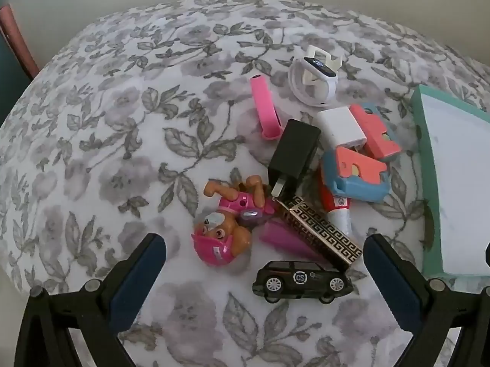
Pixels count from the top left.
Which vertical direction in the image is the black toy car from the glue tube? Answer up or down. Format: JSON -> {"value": "down"}
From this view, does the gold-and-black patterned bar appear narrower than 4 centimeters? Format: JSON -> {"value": true}
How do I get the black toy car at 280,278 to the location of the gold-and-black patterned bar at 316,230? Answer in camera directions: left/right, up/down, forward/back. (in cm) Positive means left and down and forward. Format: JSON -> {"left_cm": -2.8, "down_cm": -2.9, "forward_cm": 2.2}
